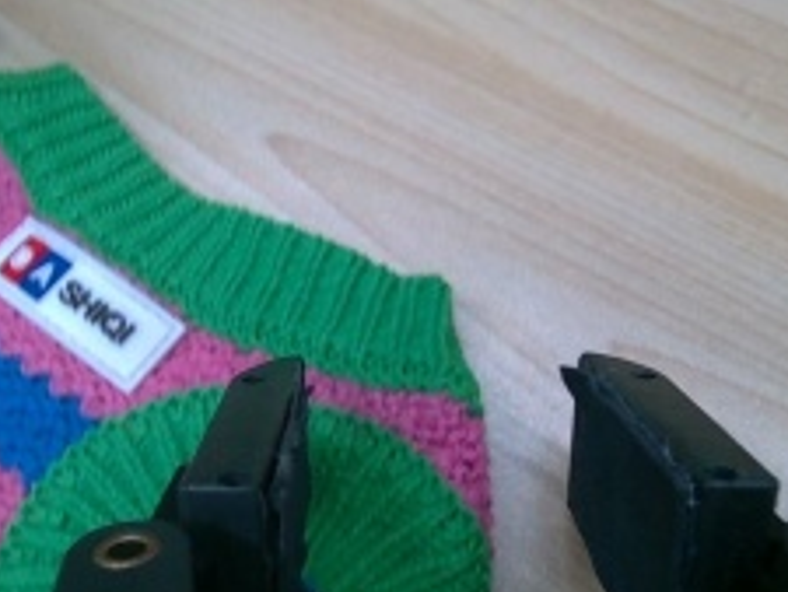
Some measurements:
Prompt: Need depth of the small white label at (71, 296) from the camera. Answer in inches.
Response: about 5.0 inches

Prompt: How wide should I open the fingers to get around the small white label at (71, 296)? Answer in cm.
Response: about 1.4 centimeters

